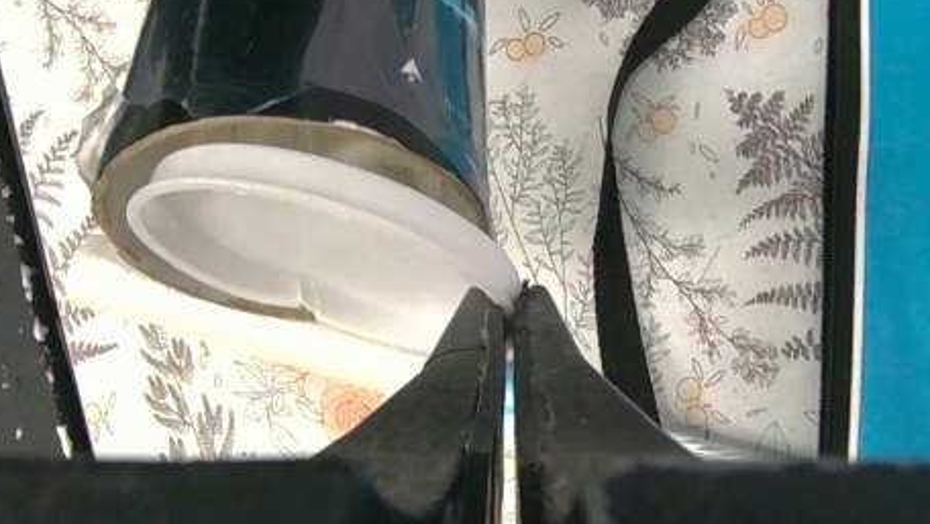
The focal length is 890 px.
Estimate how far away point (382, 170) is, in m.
0.134
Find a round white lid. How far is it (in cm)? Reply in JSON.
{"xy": [282, 225], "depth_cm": 14.5}
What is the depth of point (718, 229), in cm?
34.4
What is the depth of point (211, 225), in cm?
14.8
